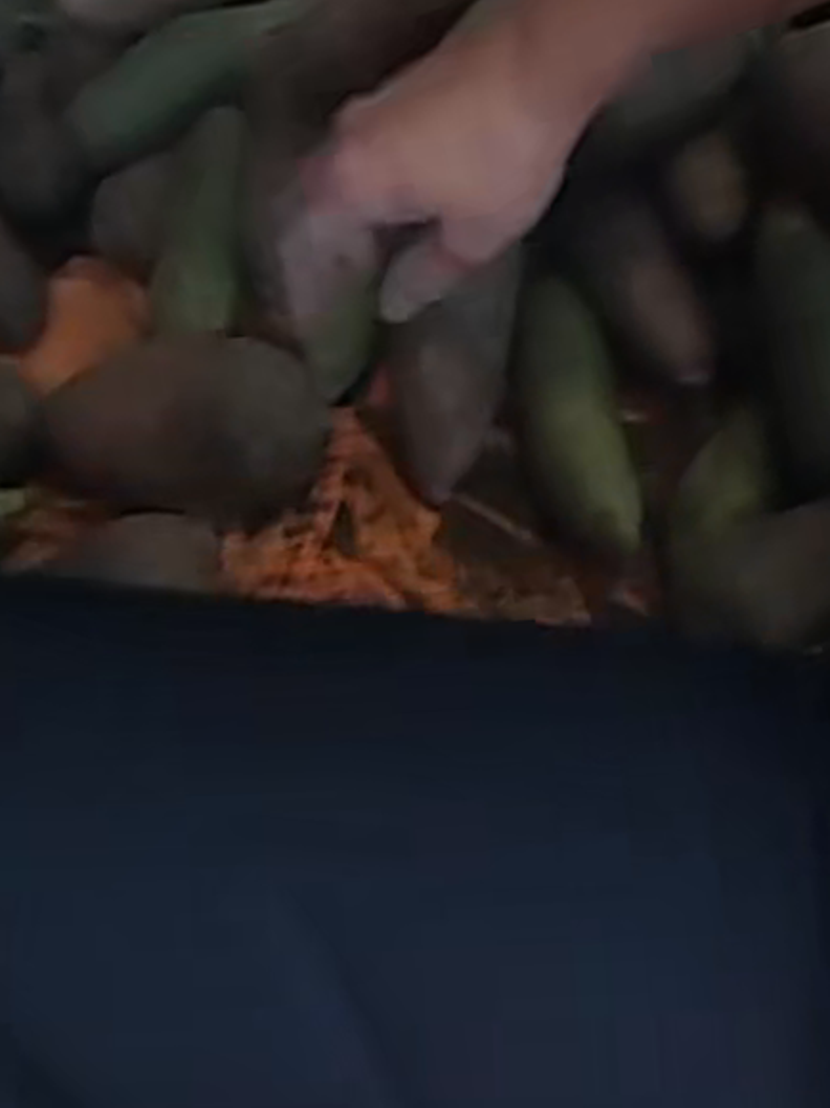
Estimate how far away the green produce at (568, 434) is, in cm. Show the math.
Opposite edges: (538, 273), (605, 559)
Real size ≈ 16.7 cm
Size in pixels = √((605 − 538)² + (559 − 273)²) = 294 px
Focal length ≈ 1400 px
Distance = focal length × real size ÷ size in pixels = 1400 × 16.7 ÷ 294 = 79.5 cm
